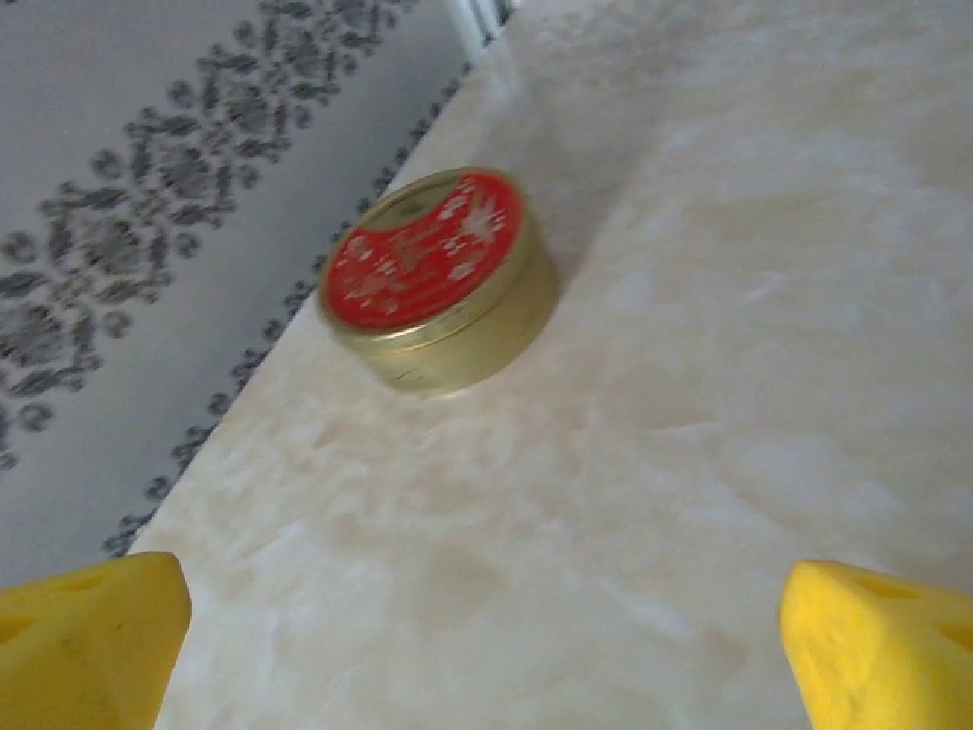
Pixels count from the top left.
Before approaching the round tin at 434,274, the arm must first move 0.7in left and 0.1in up.
From the lens, the round tin at 434,274 is about 9.1in away.
